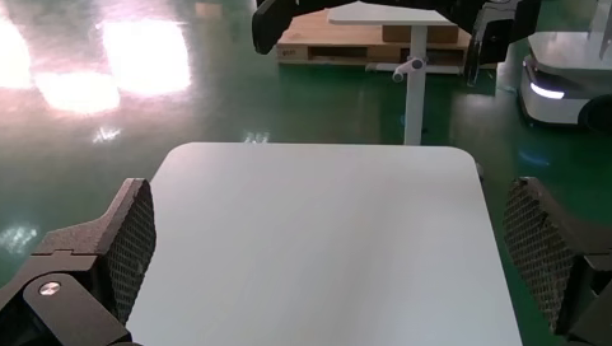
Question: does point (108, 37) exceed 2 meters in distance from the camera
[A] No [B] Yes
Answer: [B]

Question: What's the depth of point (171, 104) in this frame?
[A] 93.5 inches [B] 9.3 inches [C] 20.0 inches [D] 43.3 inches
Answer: [A]

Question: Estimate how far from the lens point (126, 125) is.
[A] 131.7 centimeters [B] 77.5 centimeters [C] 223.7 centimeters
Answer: [C]

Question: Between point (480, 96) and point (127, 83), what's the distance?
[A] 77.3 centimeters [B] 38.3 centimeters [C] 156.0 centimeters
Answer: [C]

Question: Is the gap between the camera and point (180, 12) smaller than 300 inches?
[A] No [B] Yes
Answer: [B]

